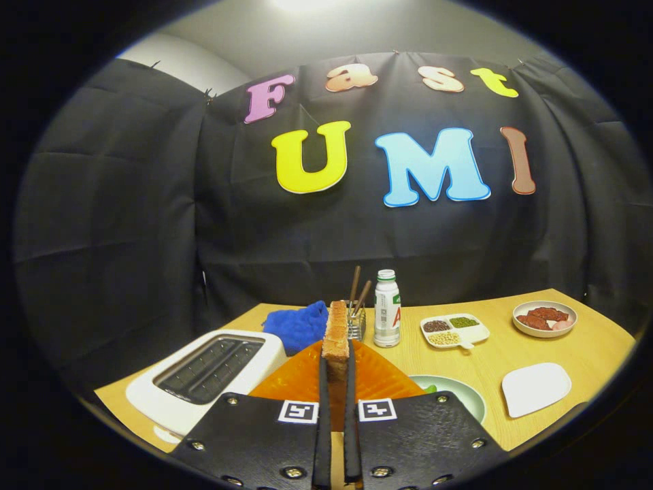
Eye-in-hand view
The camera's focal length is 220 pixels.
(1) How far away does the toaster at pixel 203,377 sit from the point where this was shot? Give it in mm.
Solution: 168
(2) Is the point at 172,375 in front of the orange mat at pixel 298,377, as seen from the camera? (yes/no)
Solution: no
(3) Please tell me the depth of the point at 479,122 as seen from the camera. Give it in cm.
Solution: 57
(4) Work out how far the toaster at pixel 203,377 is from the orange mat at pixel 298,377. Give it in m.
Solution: 0.17
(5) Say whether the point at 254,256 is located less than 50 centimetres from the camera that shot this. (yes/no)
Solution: no
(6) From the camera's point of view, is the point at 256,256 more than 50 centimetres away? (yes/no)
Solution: yes
